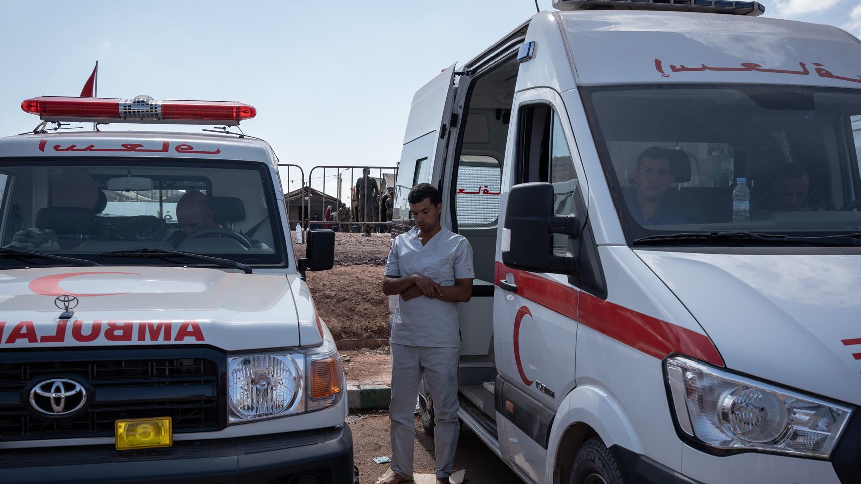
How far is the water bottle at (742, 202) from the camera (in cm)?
334.2
